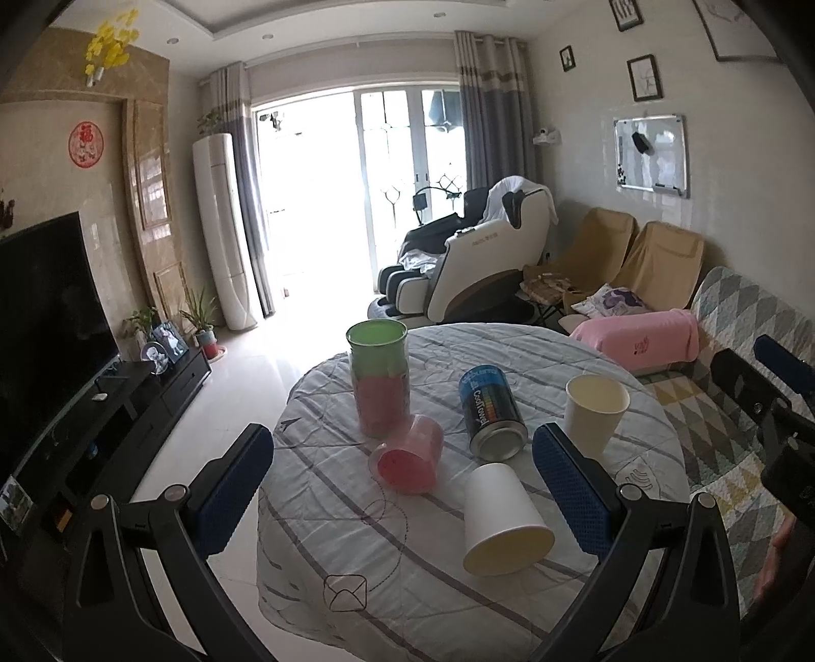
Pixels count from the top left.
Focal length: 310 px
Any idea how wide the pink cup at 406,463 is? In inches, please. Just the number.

2.4

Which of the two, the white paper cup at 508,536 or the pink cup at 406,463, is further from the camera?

pink cup

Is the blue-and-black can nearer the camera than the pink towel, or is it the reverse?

blue-and-black can

